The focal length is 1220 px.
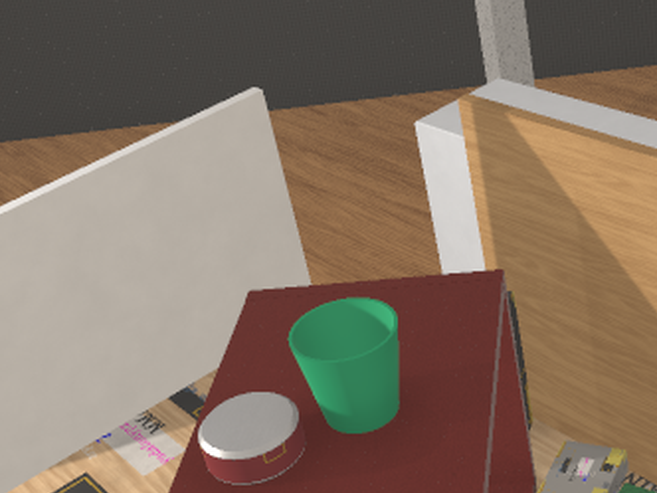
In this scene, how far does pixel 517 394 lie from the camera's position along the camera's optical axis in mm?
1239

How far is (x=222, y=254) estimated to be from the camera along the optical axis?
1647 mm

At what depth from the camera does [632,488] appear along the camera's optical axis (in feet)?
4.02

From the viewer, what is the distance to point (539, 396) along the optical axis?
195.7 cm

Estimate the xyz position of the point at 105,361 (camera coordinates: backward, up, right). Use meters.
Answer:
(-1.585, -0.149, -0.289)

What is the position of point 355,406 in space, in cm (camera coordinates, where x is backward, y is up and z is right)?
(-99.1, -13.1, 2.2)

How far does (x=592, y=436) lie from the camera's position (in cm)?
188.5

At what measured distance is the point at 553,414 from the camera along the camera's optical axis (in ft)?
6.39

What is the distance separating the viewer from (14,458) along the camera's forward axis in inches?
60.85

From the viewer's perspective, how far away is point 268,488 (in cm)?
97.5

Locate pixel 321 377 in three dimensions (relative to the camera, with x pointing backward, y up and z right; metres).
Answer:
(-0.976, -0.105, -0.006)

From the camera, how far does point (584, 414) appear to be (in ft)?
6.15
